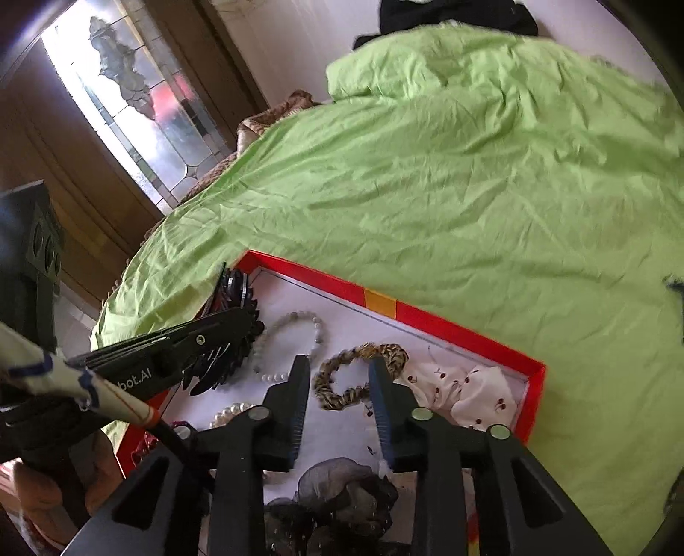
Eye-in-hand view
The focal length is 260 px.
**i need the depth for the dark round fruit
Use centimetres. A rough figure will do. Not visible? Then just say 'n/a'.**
n/a

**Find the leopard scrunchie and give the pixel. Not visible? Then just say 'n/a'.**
(358, 376)

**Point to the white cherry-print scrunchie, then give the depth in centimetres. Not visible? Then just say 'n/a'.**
(465, 393), 12 centimeters

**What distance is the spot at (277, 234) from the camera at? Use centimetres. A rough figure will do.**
28

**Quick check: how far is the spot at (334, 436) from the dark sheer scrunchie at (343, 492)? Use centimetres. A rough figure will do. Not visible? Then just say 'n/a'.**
6

